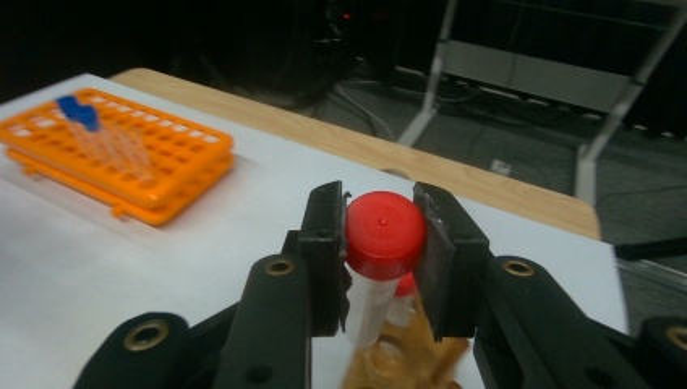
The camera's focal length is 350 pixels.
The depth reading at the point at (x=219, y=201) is 385mm.
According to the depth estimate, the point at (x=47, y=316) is 277mm from the camera.
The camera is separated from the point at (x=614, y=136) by 1776mm.
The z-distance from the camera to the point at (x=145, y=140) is 381mm.
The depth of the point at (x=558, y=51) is 1642mm.
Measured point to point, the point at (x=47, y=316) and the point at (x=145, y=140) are 188mm apart.
